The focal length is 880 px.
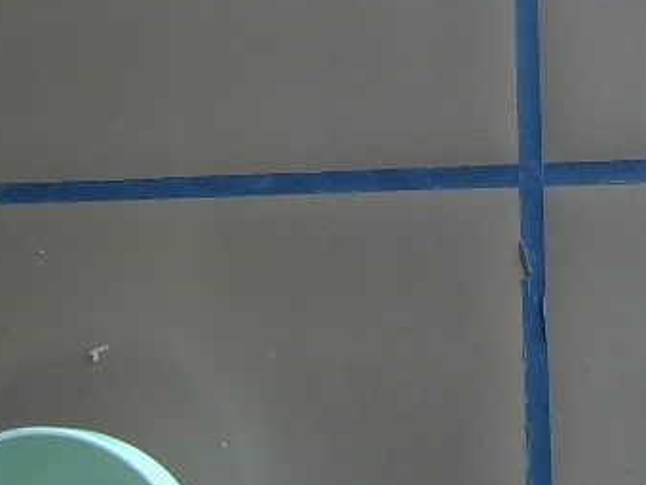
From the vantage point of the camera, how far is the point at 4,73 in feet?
1.413

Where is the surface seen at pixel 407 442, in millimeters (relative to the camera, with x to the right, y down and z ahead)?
(37, 86, 384)

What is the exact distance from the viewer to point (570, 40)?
36.9 centimetres

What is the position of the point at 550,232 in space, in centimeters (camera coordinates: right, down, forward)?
(9.7, -0.4, 37.1)

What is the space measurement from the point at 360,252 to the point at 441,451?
9.3cm

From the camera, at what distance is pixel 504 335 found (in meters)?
0.375

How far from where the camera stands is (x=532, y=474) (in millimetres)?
371

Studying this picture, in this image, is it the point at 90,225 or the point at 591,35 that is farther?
the point at 90,225

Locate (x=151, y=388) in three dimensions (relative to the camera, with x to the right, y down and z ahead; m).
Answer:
(-0.078, 0.066, 0.412)

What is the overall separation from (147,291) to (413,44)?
0.544 ft

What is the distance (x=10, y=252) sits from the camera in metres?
0.429

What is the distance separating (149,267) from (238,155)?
0.218 feet

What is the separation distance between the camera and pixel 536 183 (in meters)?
0.372

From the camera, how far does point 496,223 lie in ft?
1.233

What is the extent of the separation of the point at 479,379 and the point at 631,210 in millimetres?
97

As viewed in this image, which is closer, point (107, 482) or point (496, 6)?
point (496, 6)

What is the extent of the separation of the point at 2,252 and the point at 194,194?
0.324ft

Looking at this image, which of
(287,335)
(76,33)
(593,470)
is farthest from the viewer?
(76,33)

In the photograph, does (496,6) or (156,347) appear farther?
(156,347)

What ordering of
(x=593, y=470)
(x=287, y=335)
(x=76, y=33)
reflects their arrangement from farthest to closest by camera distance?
(x=76, y=33)
(x=287, y=335)
(x=593, y=470)

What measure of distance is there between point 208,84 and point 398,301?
13.3 centimetres

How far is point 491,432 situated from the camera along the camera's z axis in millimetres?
376

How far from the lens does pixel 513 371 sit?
37.4 centimetres
